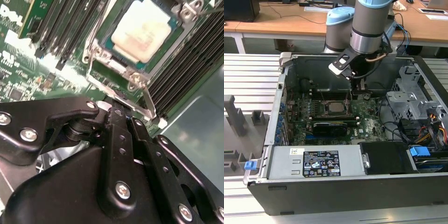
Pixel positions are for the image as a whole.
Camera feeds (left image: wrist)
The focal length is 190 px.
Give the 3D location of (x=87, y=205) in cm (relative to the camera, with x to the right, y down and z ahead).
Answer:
(-0.8, 3.0, 5.8)

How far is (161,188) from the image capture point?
0.244 ft

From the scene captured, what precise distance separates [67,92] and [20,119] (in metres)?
0.13

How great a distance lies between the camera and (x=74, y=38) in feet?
0.55

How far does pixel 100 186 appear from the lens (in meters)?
0.06

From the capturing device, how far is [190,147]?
181 millimetres

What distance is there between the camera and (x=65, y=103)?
0.10 meters

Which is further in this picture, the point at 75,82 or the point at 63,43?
the point at 75,82

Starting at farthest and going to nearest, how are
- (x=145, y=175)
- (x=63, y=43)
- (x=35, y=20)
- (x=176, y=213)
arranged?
(x=63, y=43), (x=35, y=20), (x=145, y=175), (x=176, y=213)

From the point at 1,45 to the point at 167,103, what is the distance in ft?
0.59

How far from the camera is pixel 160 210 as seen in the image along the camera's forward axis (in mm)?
70

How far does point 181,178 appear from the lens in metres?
0.10

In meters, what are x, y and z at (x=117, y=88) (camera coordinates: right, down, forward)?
(0.006, -0.026, 0.199)

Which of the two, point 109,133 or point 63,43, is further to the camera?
point 63,43

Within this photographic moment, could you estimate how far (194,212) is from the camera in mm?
70

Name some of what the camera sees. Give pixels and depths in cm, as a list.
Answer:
- silver locking lever (147,100): 19.6 cm
- cpu cover (103,54): 17.4 cm

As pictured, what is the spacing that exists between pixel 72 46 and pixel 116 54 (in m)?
0.04

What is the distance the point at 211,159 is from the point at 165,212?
11.0cm
